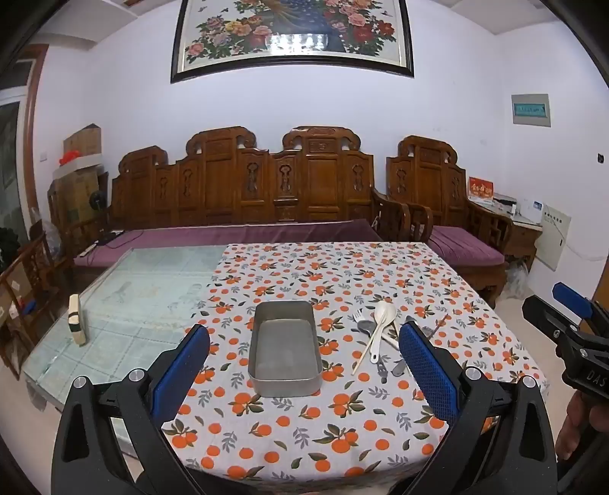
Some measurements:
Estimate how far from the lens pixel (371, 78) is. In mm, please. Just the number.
1236

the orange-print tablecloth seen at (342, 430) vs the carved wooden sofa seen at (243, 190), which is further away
carved wooden sofa

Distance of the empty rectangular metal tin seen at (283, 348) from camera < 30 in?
yes

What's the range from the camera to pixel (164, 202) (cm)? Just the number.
149.0

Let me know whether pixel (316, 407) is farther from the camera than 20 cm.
yes

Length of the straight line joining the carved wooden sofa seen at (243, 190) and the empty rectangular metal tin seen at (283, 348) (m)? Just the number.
1.281

